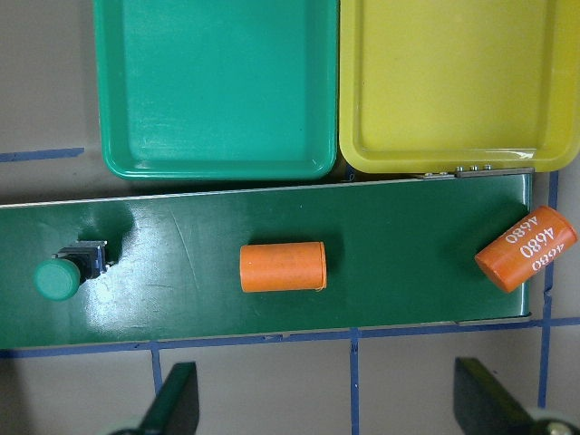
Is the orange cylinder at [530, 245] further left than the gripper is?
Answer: No
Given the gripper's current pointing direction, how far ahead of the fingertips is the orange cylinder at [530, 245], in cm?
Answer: 24.4 cm from the fingertips.
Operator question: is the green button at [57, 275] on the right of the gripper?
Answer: No
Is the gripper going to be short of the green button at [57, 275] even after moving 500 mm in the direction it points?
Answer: No
